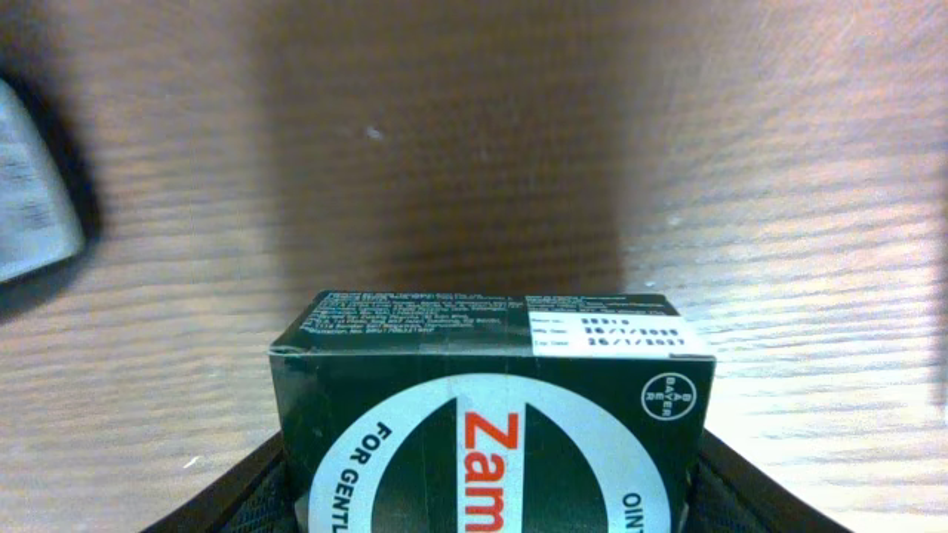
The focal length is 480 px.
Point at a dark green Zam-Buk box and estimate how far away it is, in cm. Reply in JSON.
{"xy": [492, 413], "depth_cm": 6.7}
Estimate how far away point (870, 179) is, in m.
0.099
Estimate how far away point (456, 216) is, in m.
0.103
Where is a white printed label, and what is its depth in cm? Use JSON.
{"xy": [571, 333], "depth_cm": 7.1}
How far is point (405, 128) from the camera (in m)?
0.098
